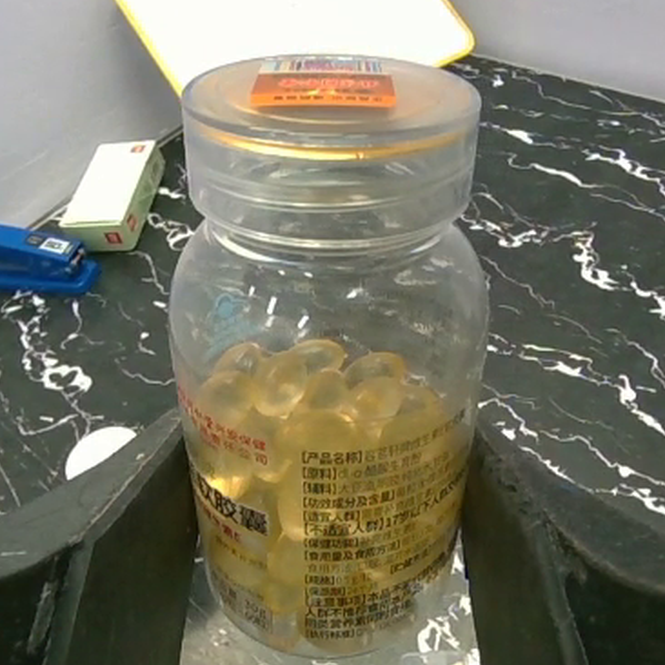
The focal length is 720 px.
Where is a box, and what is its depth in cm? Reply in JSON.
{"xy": [108, 209], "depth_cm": 58.5}
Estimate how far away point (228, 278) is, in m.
0.096
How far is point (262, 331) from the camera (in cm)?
9.4
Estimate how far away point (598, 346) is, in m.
0.468
